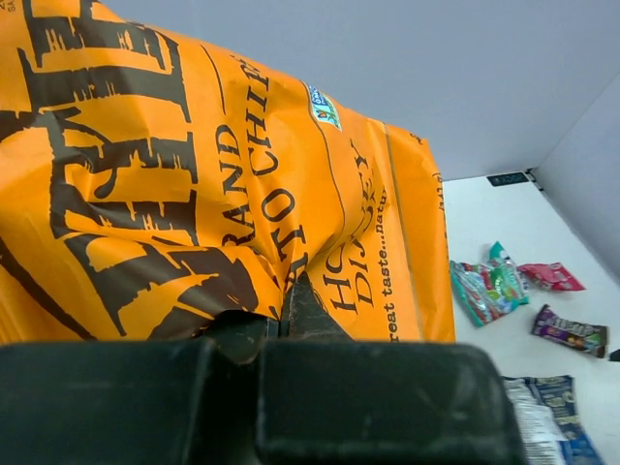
Prompt: For my depth test, please say which of point (330, 218) and point (32, 116) is the farther object.
Response: point (330, 218)

Prompt: Point (517, 307) is less than 42 centimetres from camera, true? True or false?
Response: false

Prompt: Okay, point (326, 43) versus point (97, 133): which one's closer to the camera?
Response: point (97, 133)

Prompt: Compute the norm of the vector from point (591, 278) to point (330, 218). Round it. Write numbers in words.
Response: eighty-six centimetres

Prompt: Distance of point (250, 298) relative to point (32, 116)? Round it. Write numbers in words.
Response: seven centimetres

Prompt: Tell me if point (250, 298) is farther away than point (591, 278). True or false?
Response: false

Prompt: Find the real distance, not the image one, between point (326, 43) and point (517, 307). Round it. Write numbers in words.
Response: fifty-eight centimetres

